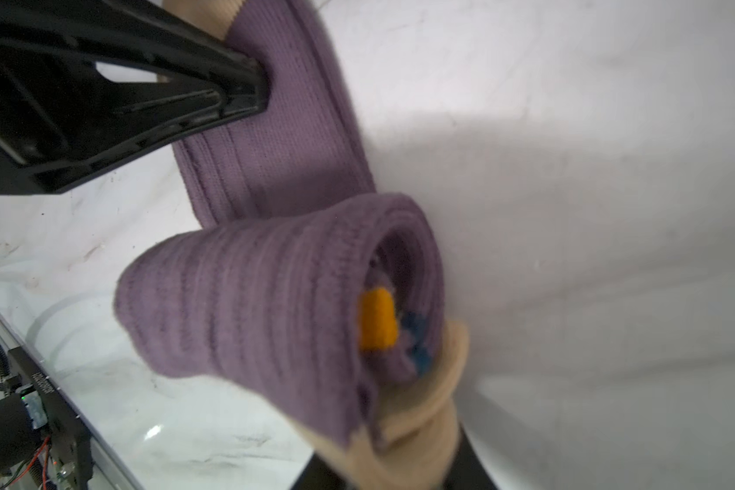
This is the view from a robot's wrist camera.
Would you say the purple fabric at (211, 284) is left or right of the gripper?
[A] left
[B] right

[A]

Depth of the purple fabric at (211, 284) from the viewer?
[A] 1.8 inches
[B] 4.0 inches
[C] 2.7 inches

[C]

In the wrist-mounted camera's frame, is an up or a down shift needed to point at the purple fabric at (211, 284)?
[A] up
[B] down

[A]

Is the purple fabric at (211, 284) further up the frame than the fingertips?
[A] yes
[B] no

[A]

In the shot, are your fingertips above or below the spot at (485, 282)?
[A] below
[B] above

[A]

